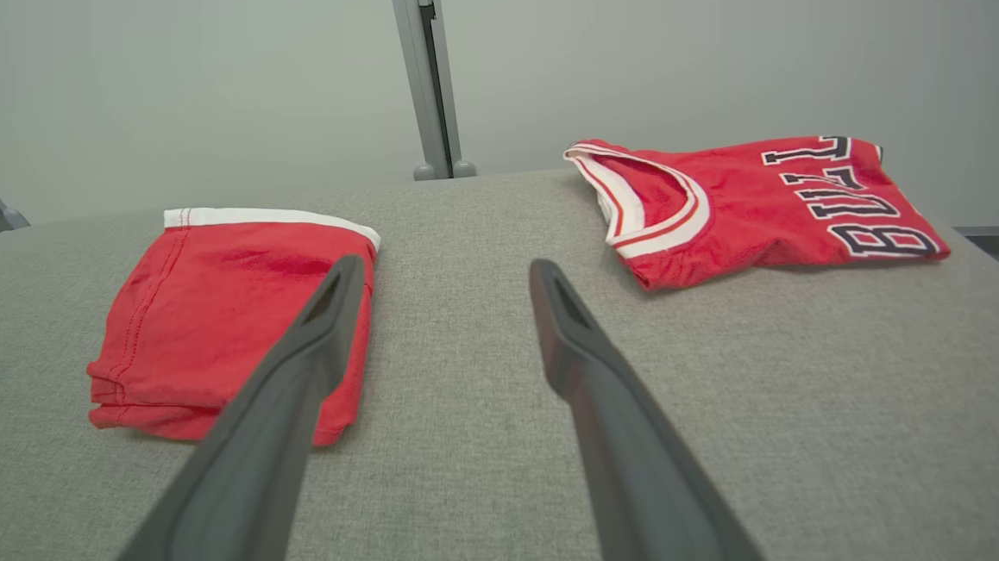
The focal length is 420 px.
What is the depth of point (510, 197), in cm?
39.1
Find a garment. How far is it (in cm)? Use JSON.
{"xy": [774, 202], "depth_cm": 28.7}
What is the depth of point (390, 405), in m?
0.23
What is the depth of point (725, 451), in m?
0.19
